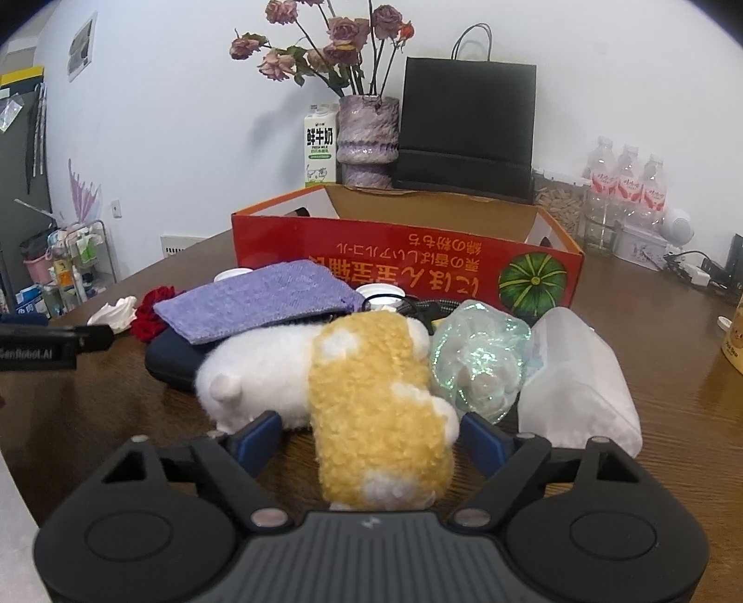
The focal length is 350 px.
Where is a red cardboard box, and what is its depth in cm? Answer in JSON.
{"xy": [447, 246], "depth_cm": 27.3}
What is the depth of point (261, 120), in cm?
78.1
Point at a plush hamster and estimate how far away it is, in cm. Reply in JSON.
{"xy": [385, 438], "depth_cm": 12.3}
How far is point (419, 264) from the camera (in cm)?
28.9
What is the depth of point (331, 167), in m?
0.687
